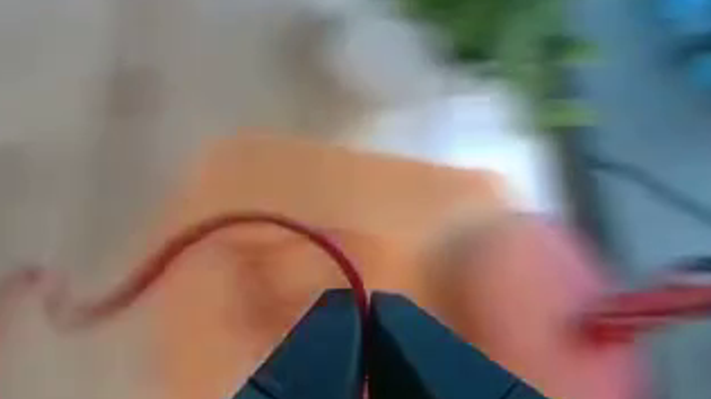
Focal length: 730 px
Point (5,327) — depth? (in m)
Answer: 0.255 meters
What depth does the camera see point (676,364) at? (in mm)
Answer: 2277 millimeters
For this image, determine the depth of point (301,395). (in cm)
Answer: 7.2 centimeters
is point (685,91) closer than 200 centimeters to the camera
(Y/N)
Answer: N
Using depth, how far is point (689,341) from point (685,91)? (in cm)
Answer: 134.5 centimeters
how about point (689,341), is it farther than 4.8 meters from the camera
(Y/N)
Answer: N
